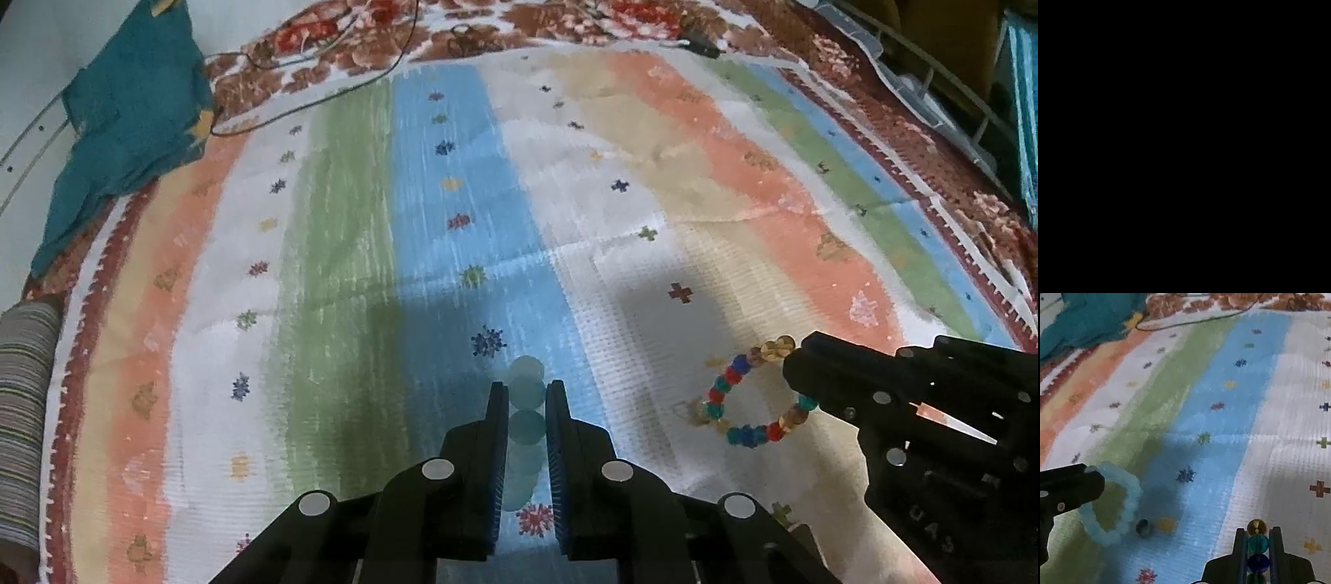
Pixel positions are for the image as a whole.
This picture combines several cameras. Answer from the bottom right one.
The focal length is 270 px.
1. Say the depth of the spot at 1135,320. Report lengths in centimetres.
The camera is 77.4 centimetres from the spot at 1135,320.
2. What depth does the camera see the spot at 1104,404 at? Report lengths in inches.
Its depth is about 18.5 inches.
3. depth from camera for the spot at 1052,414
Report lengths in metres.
About 0.531 metres from the camera.
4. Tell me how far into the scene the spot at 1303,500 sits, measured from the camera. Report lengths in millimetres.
Roughly 225 millimetres.
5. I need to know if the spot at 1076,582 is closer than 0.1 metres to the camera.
No.
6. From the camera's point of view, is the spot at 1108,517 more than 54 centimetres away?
No.
